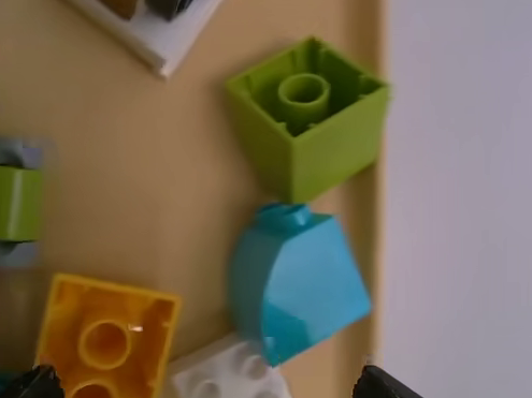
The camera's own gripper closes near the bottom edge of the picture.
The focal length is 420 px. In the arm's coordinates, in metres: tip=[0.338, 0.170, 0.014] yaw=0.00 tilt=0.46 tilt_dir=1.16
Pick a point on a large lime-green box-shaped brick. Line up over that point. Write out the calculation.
Large lime-green box-shaped brick: at (307, 111)
Where the gripper would land: (182, 341)
Gap right in the image ~ 0.031 m
Gap up in the image ~ 0.068 m
Image right, in the arm's axes = (cos(yaw), sin(yaw)) = (cos(0.00), sin(0.00)) = (1.000, 0.000)
Image up, in the arm's axes = (-sin(yaw), cos(yaw)) = (0.000, 1.000)
Move = gap right * image right + gap up * image up = 0.031 * (1.000, 0.000) + 0.068 * (0.000, 1.000) = (0.031, 0.068) m
Target = tip + move = (0.338, 0.170) + (0.031, 0.068) = (0.369, 0.238) m
Length of the move = sqrt(0.031**2 + 0.068**2) = 0.075 m
Lined up to begin with (within 0.02 m)? 0.075 >= 0.02, so no
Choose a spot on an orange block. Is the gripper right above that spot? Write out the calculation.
Orange block: at (106, 333)
Where the gripper would land: (182, 341)
Gap right in the image ~ -0.023 m
Gap up in the image ~ 0.009 m
Image right, in the arm's axes = (cos(yaw), sin(yaw)) = (cos(0.00), sin(0.00)) = (1.000, 0.000)
Image up, in the arm's axes = (-sin(yaw), cos(yaw)) = (0.000, 1.000)
Move = gap right * image right + gap up * image up = -0.023 * (1.000, 0.000) + 0.009 * (0.000, 1.000) = (-0.023, 0.009) m
Target = tip + move = (0.338, 0.170) + (-0.023, 0.009) = (0.315, 0.179) m
Length of the move = sqrt((-0.023)**2 + 0.009**2) = 0.025 m
Lined up (within 0.02 m)? 0.025 >= 0.02, so no
